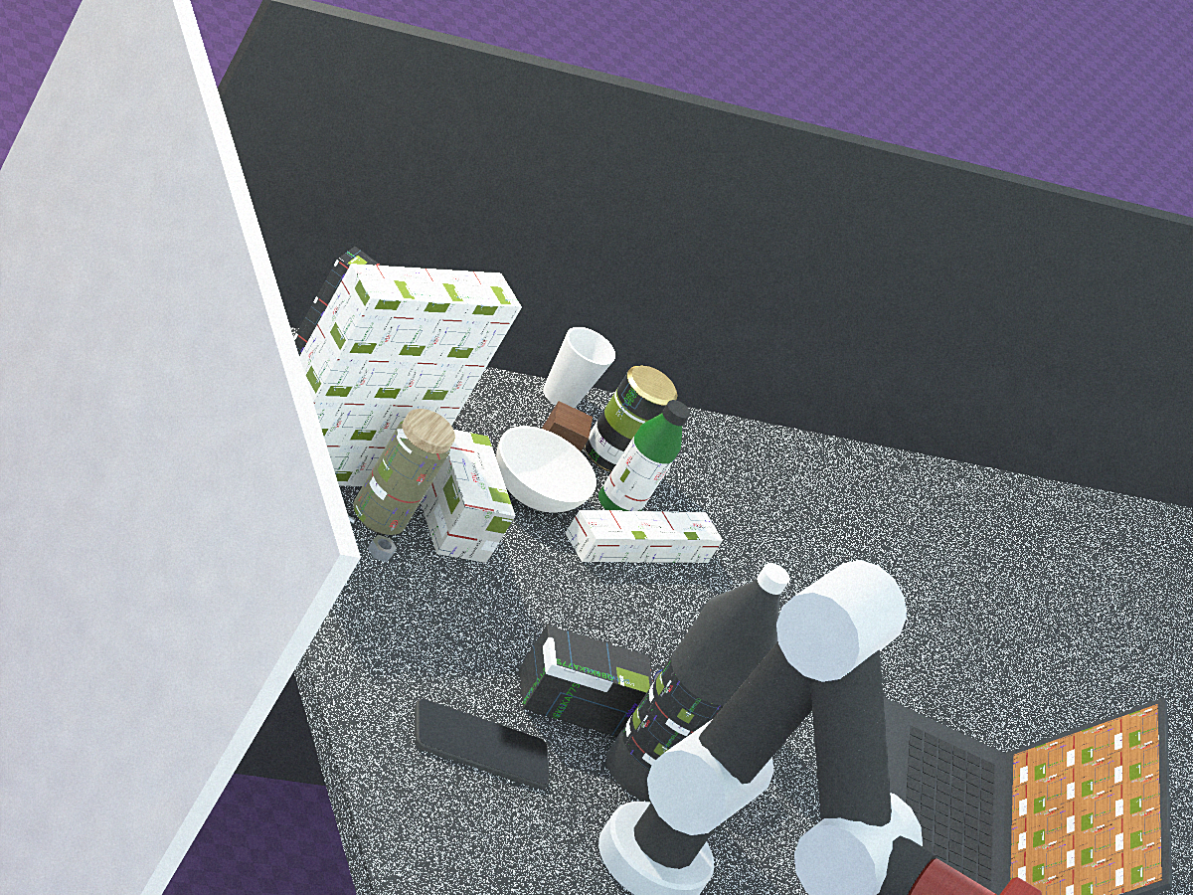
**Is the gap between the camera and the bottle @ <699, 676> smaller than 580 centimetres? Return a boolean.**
True

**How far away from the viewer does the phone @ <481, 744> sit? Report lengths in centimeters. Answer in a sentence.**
It's 415 centimetres away.

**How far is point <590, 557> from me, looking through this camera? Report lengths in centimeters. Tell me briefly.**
Approximately 449 centimetres.

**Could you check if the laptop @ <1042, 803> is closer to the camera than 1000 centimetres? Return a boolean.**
True

